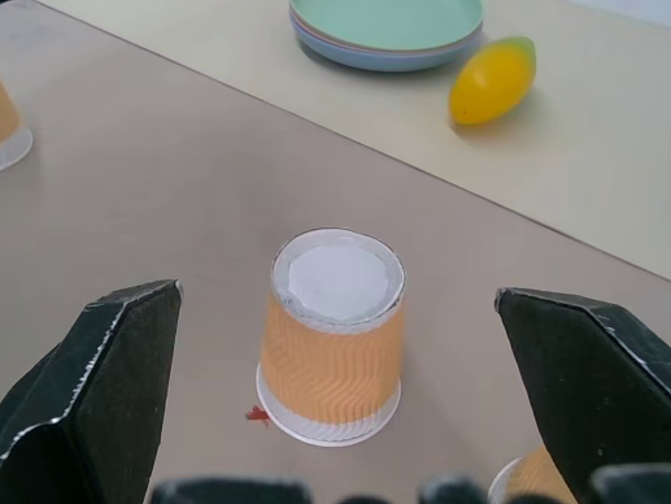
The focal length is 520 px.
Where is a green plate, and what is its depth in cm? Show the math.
Pixel: (404, 4)
Endpoints: (291, 4), (482, 4)
Apparent size = 482 − 291 = 191 px
Real size ≈ 19.3 cm
Depth = focal length × real size ÷ apparent size = 520 × 19.3 ÷ 191 = 52.5 cm
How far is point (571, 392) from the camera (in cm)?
7.9
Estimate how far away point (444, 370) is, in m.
0.273
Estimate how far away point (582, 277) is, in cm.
32.1
